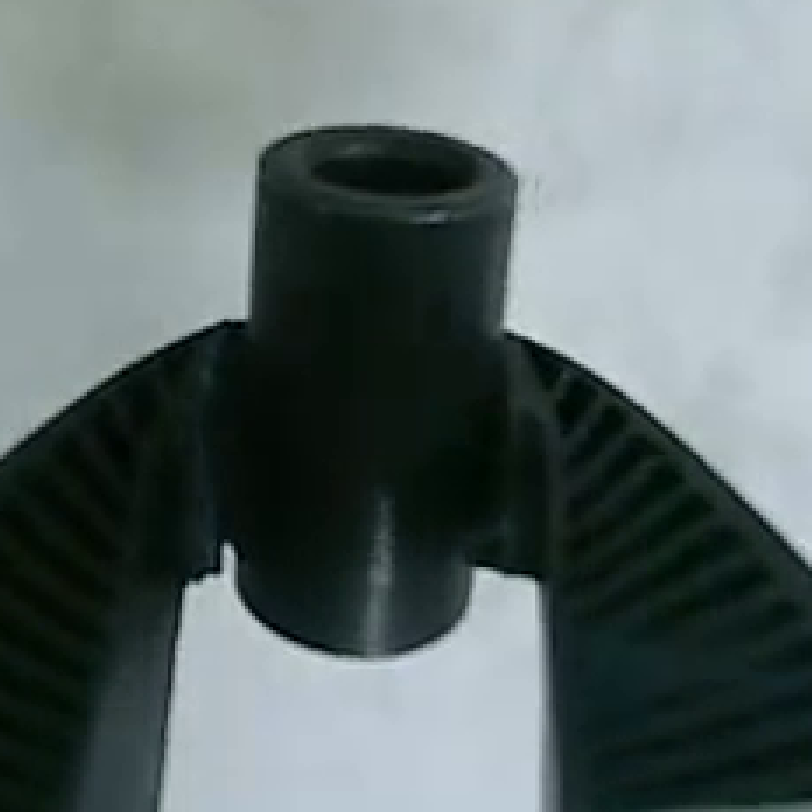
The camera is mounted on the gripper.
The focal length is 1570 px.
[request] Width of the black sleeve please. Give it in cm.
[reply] 2.1 cm
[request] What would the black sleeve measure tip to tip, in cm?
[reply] 4.1 cm
